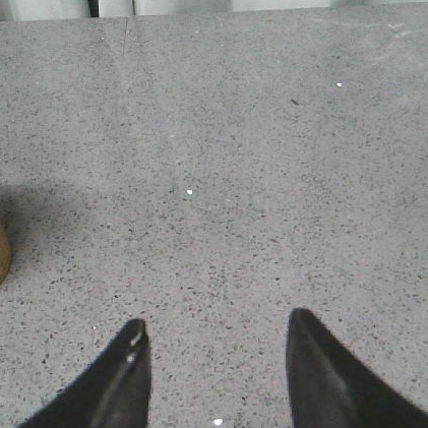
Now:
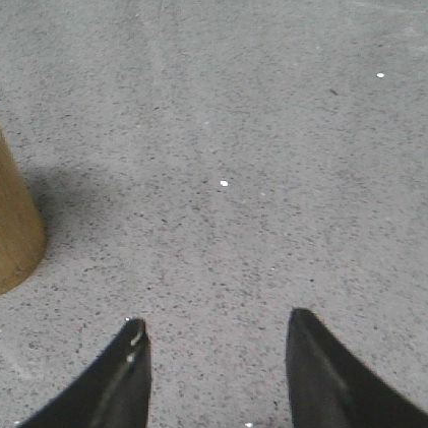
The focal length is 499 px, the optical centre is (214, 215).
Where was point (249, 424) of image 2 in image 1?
[218, 421]
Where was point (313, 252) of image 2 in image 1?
[278, 252]
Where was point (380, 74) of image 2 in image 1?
[339, 84]
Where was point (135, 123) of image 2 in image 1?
[101, 139]
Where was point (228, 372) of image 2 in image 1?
[196, 372]
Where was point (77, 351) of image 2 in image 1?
[44, 361]
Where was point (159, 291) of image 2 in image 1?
[126, 298]
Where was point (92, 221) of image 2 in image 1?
[58, 234]
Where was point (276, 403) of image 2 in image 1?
[244, 398]
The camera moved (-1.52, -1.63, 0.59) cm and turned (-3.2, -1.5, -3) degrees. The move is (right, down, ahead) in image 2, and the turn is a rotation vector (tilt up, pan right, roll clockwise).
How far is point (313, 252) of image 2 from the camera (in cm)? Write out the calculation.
Same point in image 1: (278, 252)
Lens distortion: small
Corrected for the turn = (278, 252) rotated by (3.2, 1.5, 3) degrees = (290, 228)
Disparity in y = 228 − 252 = -24 px
Pixels from centre = 228 − 215 = 13 px
Depth = (focal length × move down − pixels from centre × move ahead) ÷ disparity = (499 × (-1.63) − 13 × 0.59) ÷ (-24) = (-813.37 − 7.67) ÷ (-24) = -821.04 ÷ (-24) = 34.2 cm
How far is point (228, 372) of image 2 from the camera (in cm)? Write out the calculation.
Same point in image 1: (196, 372)
Lens distortion: small
Corrected for the turn = (196, 372) rotated by (3.2, 1.5, 3) degrees = (202, 341)
Disparity in y = 341 − 372 = -31 px
Pixels from centre = 341 − 215 = 126 px
Depth = (focal length × move down − pixels from centre × move ahead) ÷ disparity = (499 × (-1.63) − 126 × 0.59) ÷ (-31) = (-813.37 − 74.34) ÷ (-31) = -887.71 ÷ (-31) = 28.6 cm
